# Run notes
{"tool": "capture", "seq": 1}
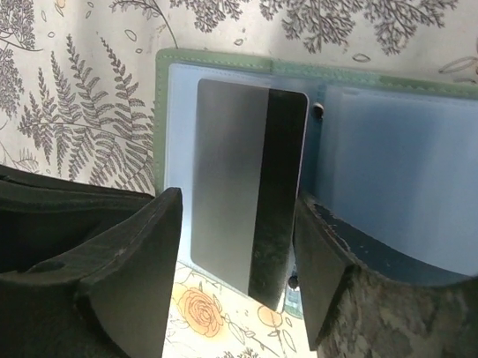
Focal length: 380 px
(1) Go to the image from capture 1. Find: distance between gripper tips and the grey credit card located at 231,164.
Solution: 14 mm.
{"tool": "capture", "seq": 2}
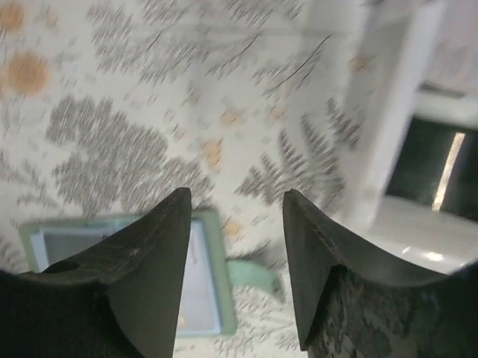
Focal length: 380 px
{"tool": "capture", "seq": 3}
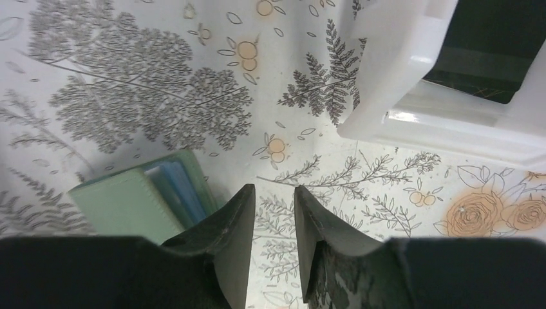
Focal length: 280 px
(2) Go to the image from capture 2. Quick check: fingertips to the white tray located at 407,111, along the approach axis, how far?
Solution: 38 mm.
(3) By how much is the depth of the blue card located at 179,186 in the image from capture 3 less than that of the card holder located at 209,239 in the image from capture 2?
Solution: 105 mm.
